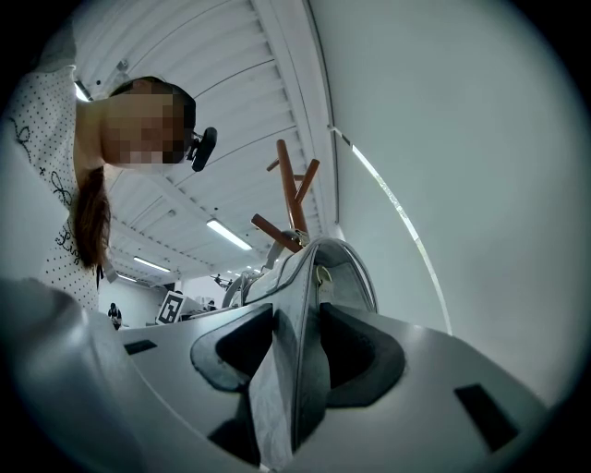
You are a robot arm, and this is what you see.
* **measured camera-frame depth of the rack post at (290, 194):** 29.3 cm
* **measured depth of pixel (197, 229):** 245.6 cm
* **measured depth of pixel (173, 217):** 201.4 cm
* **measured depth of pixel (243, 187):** 188.9 cm
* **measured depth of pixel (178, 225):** 222.7 cm
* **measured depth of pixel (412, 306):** 59.3 cm
